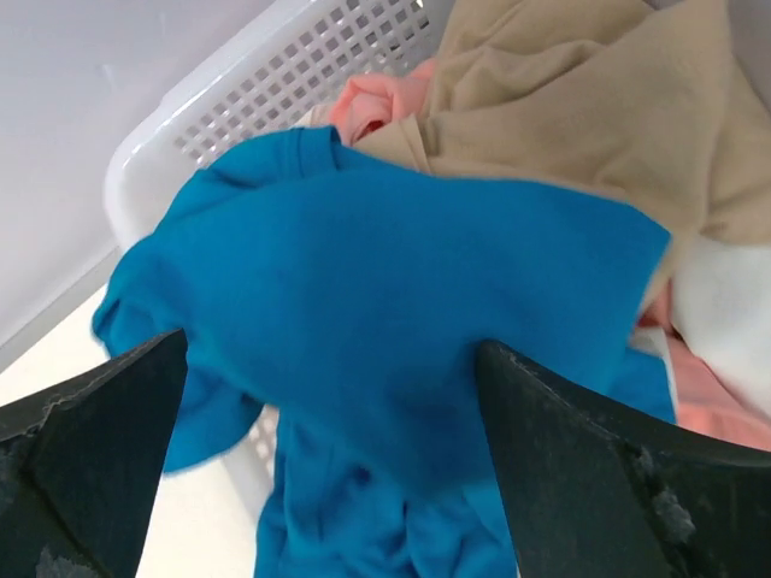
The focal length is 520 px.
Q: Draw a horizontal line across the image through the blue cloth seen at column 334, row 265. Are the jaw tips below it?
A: Yes.
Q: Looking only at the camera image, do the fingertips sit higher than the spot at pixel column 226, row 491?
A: Yes.
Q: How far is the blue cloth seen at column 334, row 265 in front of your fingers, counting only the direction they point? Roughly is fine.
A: 0.04 meters ahead.
